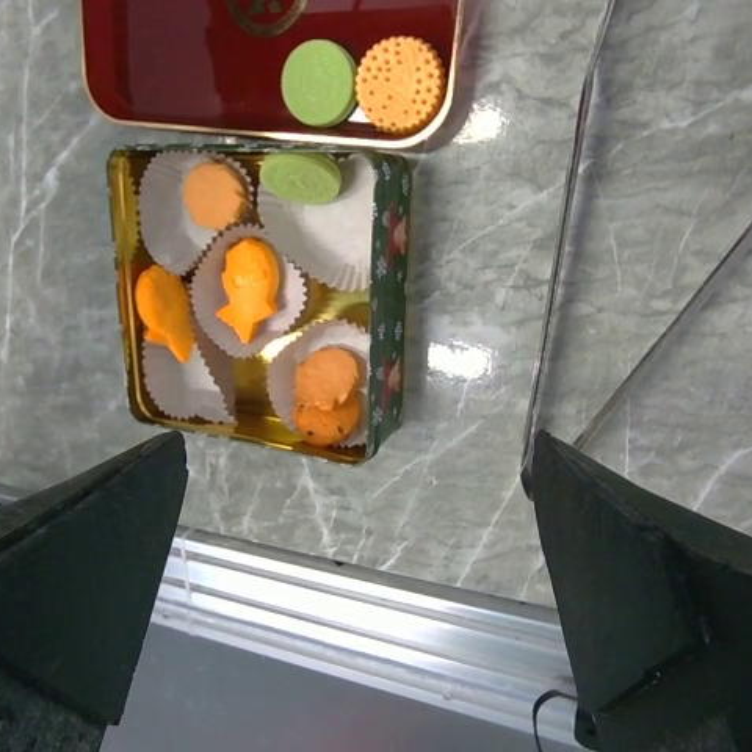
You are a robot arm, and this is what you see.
How wide must the gripper open to fit around the orange cookie at <401, 74>, in m?
0.049 m
How far away from the viewer does the green cookie at <318, 74> sit, in m?
0.336 m
What's the distance from my viewpoint to the red tray at <168, 63>, in m?
0.378 m
